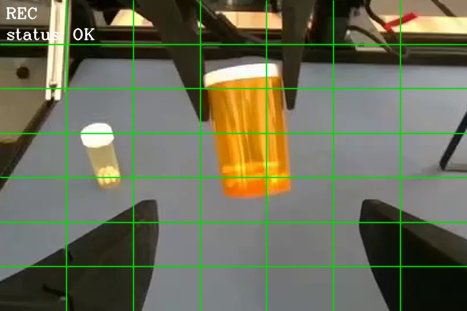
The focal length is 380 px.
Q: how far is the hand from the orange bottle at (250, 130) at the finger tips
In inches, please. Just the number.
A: 3.4
